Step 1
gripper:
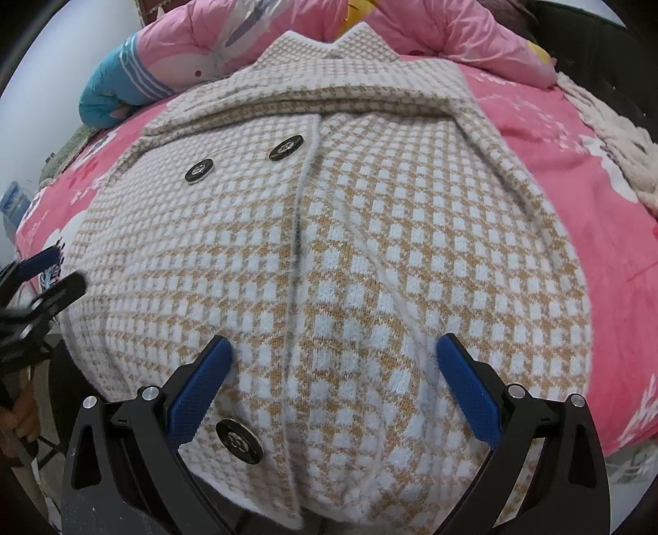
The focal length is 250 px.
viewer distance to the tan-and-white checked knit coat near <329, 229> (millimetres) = 107
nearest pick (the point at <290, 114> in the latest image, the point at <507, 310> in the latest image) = point at <507, 310> in the latest image
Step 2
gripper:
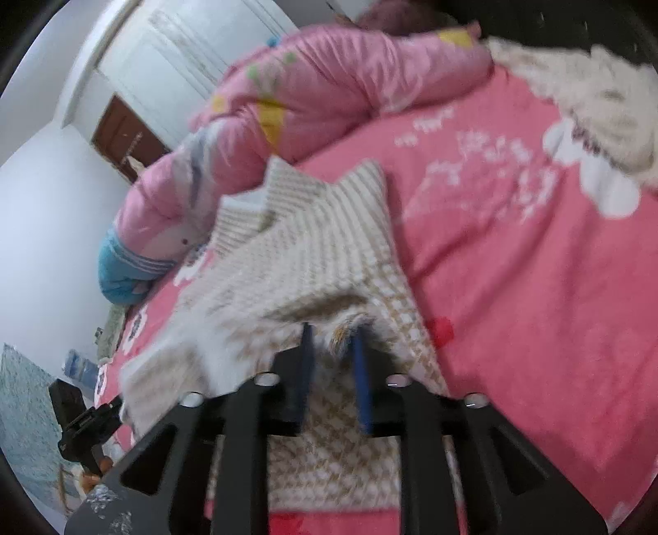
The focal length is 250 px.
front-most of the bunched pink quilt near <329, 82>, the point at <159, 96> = bunched pink quilt near <329, 82>
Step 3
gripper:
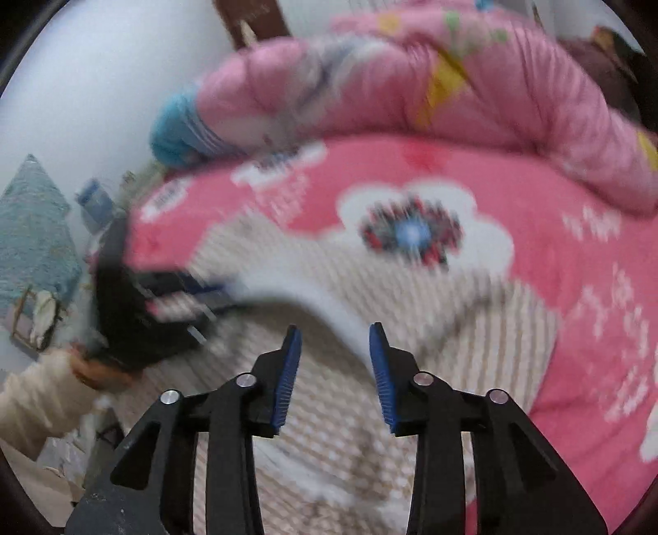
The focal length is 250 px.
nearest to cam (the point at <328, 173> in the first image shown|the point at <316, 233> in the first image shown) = point at <316, 233> in the first image shown
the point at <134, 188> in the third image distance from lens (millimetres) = 849
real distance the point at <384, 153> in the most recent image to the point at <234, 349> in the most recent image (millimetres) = 416
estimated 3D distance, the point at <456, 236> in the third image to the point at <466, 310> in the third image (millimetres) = 126
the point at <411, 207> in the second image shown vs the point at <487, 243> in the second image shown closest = point at <487, 243> in the second image shown
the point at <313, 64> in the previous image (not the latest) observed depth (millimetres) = 353
